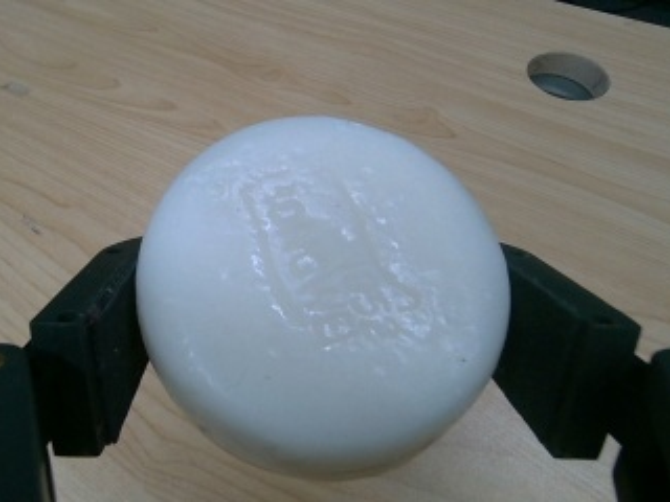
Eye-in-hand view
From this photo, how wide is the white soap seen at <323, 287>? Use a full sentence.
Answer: The breadth of the white soap seen at <323, 287> is about 0.061 m.
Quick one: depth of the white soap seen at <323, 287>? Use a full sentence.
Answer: The estimated depth of the white soap seen at <323, 287> from the camera is 0.073 m.
